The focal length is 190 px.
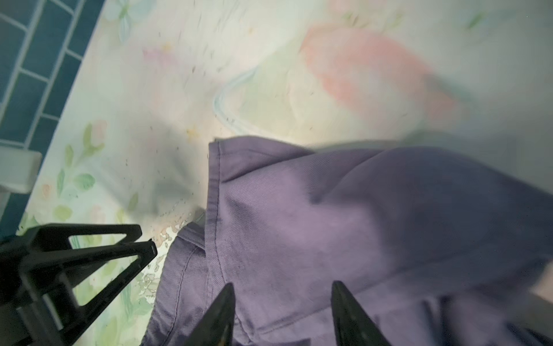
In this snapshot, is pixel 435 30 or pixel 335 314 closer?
pixel 335 314

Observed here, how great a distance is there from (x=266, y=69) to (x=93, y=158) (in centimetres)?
32.5

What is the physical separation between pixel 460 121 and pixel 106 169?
18.30 inches

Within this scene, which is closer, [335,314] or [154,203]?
[335,314]

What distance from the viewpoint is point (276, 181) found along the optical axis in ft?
0.647

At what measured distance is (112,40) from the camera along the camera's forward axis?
0.335 metres

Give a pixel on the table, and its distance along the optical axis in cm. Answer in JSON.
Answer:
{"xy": [269, 74], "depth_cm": 23.6}

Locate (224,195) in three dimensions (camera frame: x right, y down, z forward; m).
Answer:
(-0.063, 0.016, 0.218)

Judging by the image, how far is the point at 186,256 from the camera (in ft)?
0.695

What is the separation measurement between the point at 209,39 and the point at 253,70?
0.087m

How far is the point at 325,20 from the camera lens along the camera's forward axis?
21.9 centimetres

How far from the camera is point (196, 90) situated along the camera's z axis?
26.8 cm

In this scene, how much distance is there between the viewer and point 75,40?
350mm

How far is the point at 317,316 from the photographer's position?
17.3 centimetres

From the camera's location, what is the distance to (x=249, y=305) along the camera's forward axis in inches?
7.50

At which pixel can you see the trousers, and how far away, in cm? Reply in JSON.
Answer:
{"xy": [359, 210], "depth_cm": 16.7}

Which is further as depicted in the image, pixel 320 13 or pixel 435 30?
pixel 320 13

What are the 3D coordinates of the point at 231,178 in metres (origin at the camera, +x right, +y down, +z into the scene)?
(-0.057, -0.001, 0.229)

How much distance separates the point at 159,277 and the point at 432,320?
0.303 meters
